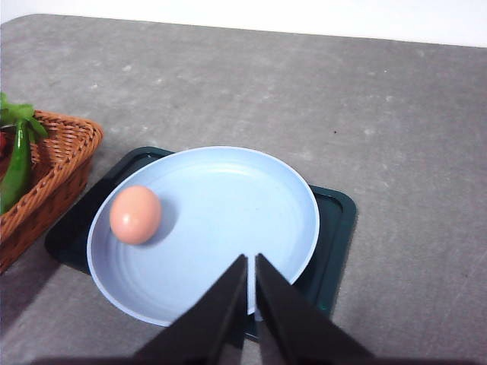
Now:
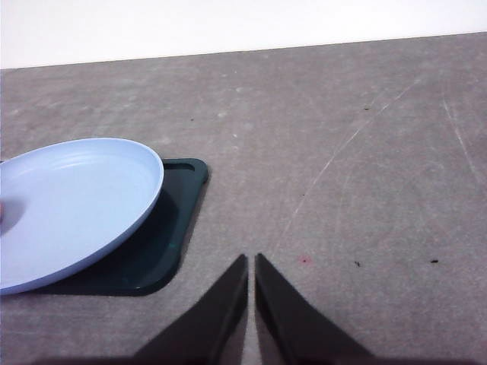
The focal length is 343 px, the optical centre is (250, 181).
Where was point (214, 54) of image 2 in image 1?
[359, 39]
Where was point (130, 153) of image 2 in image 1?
[279, 175]
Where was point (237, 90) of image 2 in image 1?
[387, 99]
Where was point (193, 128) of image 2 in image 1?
[337, 145]
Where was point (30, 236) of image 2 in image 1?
[186, 249]
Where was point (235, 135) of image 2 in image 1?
[385, 166]
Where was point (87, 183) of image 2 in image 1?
[235, 198]
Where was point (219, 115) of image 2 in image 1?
[366, 132]
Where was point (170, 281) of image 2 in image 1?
hidden
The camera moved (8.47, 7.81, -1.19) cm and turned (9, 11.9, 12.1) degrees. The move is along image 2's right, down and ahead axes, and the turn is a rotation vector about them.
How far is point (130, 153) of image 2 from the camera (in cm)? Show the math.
Same point in image 1: (279, 175)
Lens distortion: small
Without the rotation = (279, 175) rotated by (-9, -11.9, -12.1) degrees = (212, 231)
Disparity in x = 212 − 130 = 82 px
Pixels from centre = 212 − 250 = -38 px
Depth = (focal length × move right − pixels from centre × move ahead) ÷ disparity = (343 × 8.47 − (-38) × (-1.19)) ÷ 82 = (2905.21 − 45.22) ÷ 82 = 2859.99 ÷ 82 = 34.9 cm
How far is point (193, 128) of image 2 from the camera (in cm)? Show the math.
Same point in image 1: (337, 145)
Lens distortion: small
Without the rotation = (337, 145) rotated by (-9, -11.9, -12.1) degrees = (261, 190)
Disparity in x = 261 − 193 = 68 px
Pixels from centre = 261 − 250 = 11 px
Depth = (focal length × move right − pixels from centre × move ahead) ÷ disparity = (343 × 8.47 − 11 × (-1.19)) ÷ 68 = (2905.21 − (-13.09)) ÷ 68 = 2918.3 ÷ 68 = 42.9 cm
